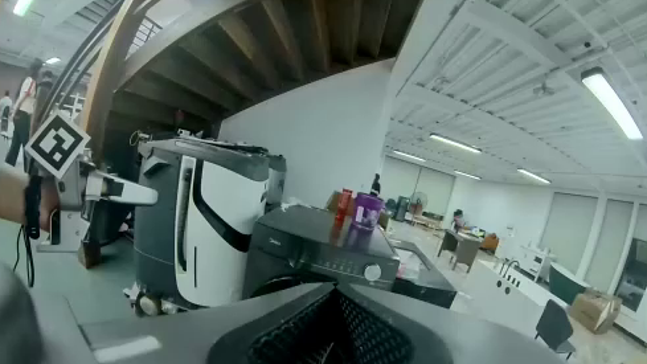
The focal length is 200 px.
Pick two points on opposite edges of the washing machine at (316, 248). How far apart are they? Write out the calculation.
Physical size ≈ 59.6 cm
Opposite edges: (249, 252), (391, 245)
Apparent size = √((391 − 249)² + (252 − 245)²) = 142 px
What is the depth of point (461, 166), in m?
5.52
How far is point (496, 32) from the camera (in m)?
0.99
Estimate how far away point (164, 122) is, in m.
1.45
